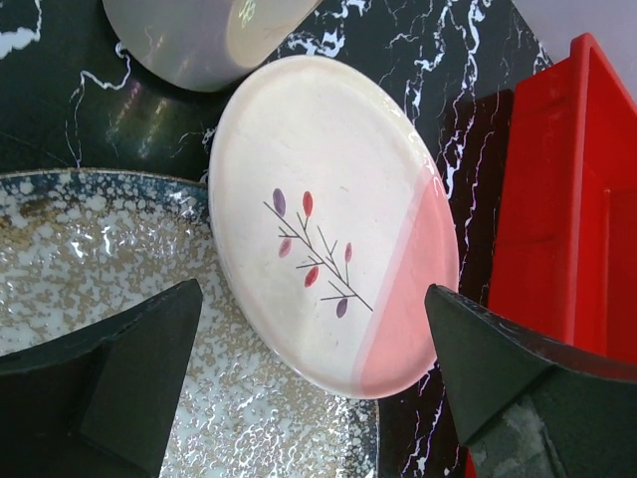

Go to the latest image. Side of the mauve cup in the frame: left.
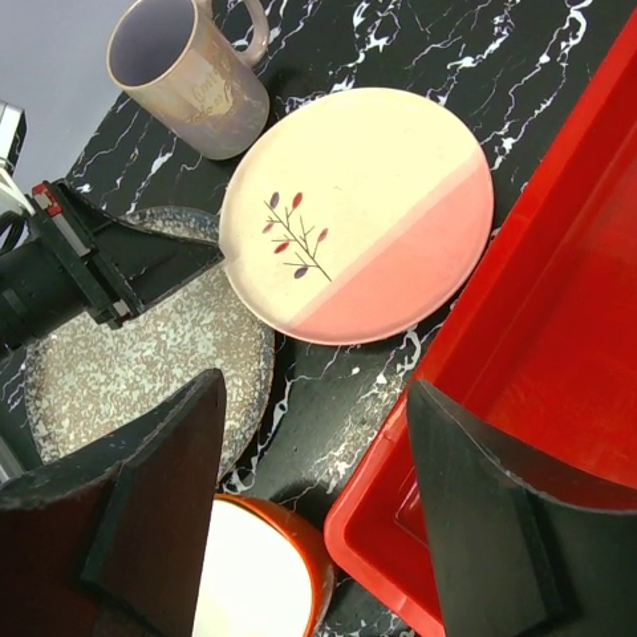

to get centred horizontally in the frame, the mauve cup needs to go right.
